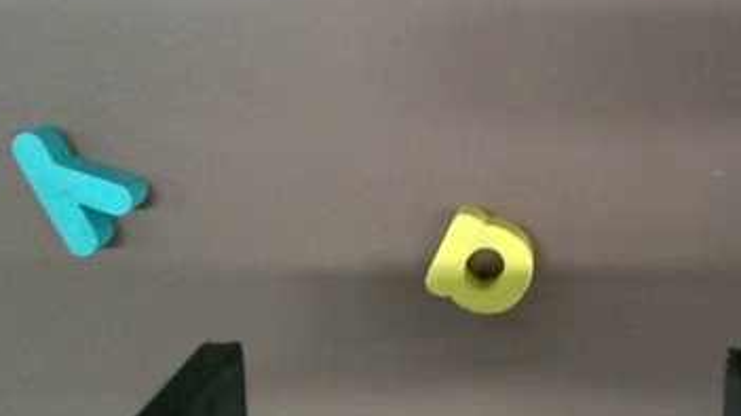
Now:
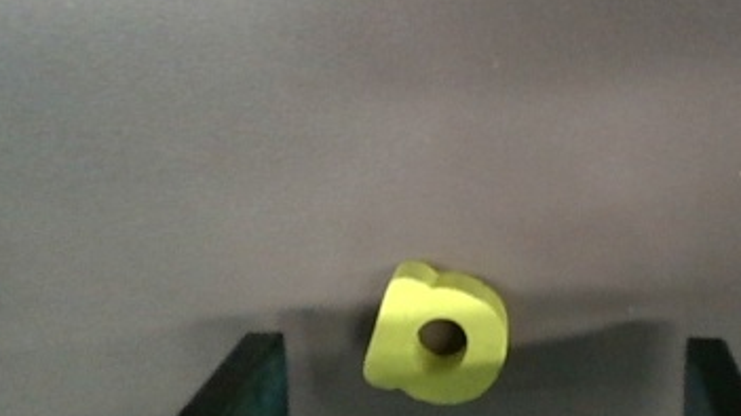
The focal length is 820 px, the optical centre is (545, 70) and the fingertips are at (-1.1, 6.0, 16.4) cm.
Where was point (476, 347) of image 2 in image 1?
[510, 273]
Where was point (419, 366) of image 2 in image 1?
[466, 282]
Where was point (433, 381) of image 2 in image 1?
[475, 294]
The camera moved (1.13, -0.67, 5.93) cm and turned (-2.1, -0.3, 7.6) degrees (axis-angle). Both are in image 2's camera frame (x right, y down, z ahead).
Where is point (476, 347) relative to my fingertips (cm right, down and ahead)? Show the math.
Same point in image 1: (510, 273)
Lens distortion: small
With the camera's turn undone = (510, 273) rotated by (2.1, 0.3, -7.6) degrees = (540, 244)
Shift in y = 244 - 347 = -103 px
Pixels from centre = 244 - 70 = 174 px
Depth = (focal length * move down - pixels from centre * move ahead) / shift = (820 * (-0.67) - 174 * 5.93) / (-103) = (-549.4 - 1031.82) / (-103) = -1581.22 / (-103) = 15.4 cm
Right of the camera = (x - centre x) * depth / focal length = (476 - 545) * 15.4 / 820 = -1.3 cm
Down from the camera = (y - centre y) * depth / focal length = (347 - 70) * 15.4 / 820 = 5.2 cm
From the fingertips = (right, down, depth) - fingertips = (-1.3, 5.2, 15.4) - (-1.1, 6.0, 16.4) = (-0.2, -0.8, -1.0) cm
If I closed now, would that point be between the fingertips? yes
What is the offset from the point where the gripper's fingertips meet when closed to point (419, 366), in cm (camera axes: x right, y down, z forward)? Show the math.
Same point in image 1: (466, 282)
Lens distortion: small
With the camera's turn undone = (466, 282) rotated by (2.1, 0.3, -7.6) degrees = (497, 258)
Shift in y = 258 - 366 = -108 px
Pixels from centre = 258 - 70 = 188 px
Depth = (focal length * move down - pixels from centre * move ahead) / shift = (820 * (-0.67) - 188 * 5.93) / (-108) = (-549.4 - 1114.84) / (-108) = -1664.24 / (-108) = 15.4 cm
Right of the camera = (x - centre x) * depth / focal length = (419 - 545) * 15.4 / 820 = -2.4 cm
Down from the camera = (y - centre y) * depth / focal length = (366 - 70) * 15.4 / 820 = 5.6 cm
From the fingertips = (right, down, depth) - fingertips = (-2.4, 5.6, 15.4) - (-1.1, 6.0, 16.4) = (-1.3, -0.4, -1.0) cm
If I closed now, would that point be between the fingertips? yes
